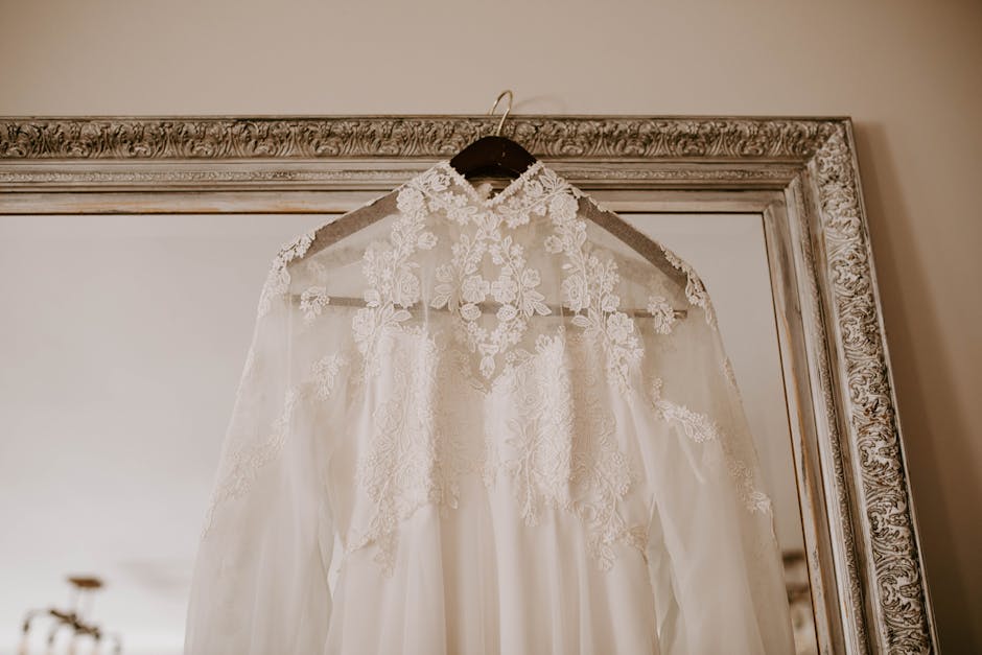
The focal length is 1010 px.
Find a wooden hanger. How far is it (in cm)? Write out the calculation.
Position in the image: (493, 151)
Opposite edges: (470, 178), (513, 94)
Size in the image = √((513 - 470)² + (178 - 94)²) = 94 px
Actual size ≈ 9.8 cm
Distance from the camera = focal length × actual size / size in the image = 1010 × 9.8 / 94 = 105.3 cm
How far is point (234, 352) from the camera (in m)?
1.096
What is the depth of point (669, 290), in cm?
103.6
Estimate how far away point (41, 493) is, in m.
1.052
